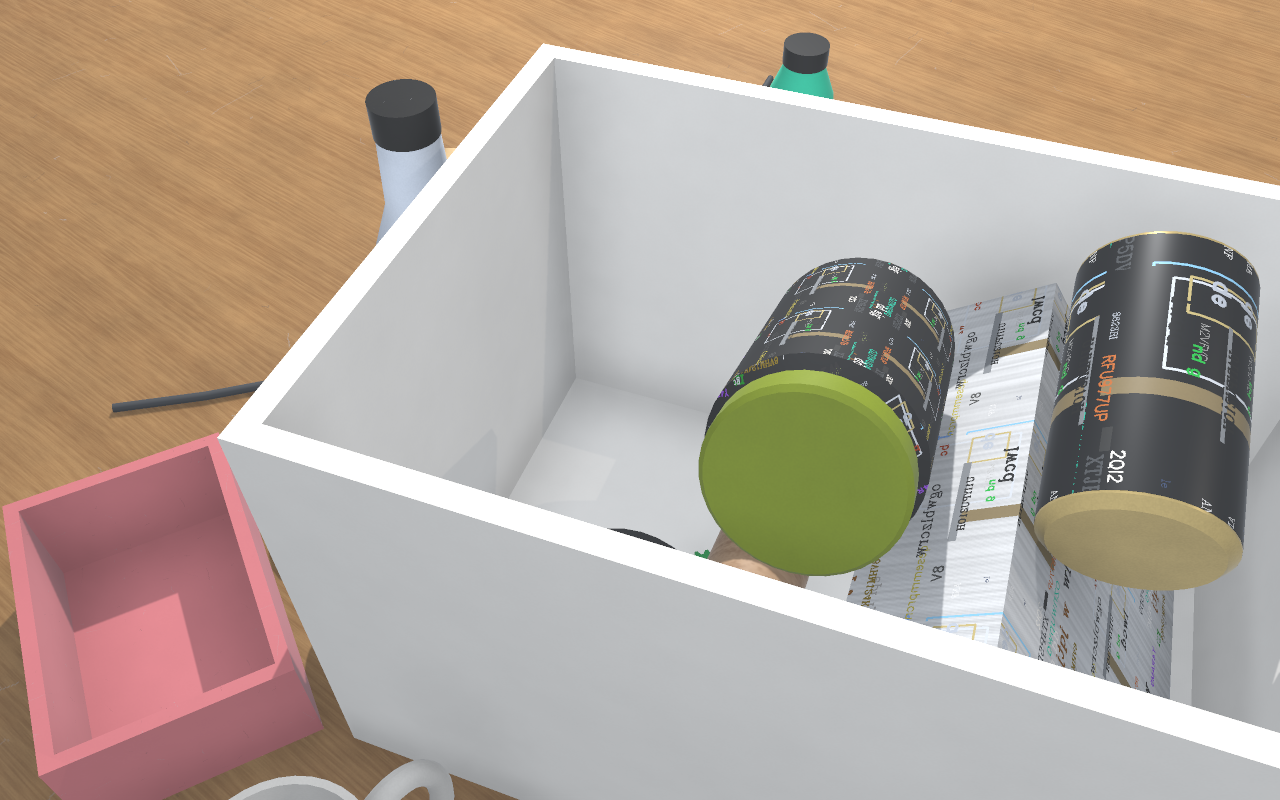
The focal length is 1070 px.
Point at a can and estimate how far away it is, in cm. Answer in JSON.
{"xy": [1153, 414], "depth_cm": 36.1}
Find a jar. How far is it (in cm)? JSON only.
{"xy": [831, 420], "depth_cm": 33.3}
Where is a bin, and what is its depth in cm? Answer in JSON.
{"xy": [152, 629], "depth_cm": 54.4}
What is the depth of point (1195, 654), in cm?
52.8
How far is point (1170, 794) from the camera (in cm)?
29.7
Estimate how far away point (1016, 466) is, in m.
0.401
